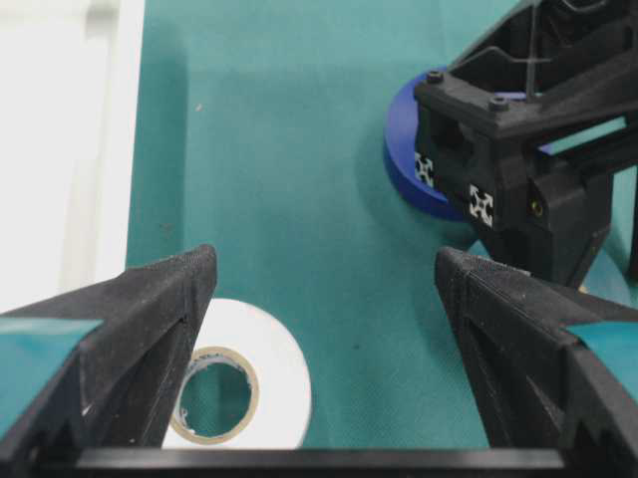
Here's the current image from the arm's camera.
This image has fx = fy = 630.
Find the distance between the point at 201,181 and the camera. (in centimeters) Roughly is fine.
30 cm.
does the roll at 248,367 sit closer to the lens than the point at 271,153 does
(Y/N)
Y.
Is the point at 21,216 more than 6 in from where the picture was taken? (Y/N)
Y.
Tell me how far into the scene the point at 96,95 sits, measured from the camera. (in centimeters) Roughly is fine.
31 cm.
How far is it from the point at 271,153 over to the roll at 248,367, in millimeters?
107 mm.
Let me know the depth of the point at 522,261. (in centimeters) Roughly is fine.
22 cm.
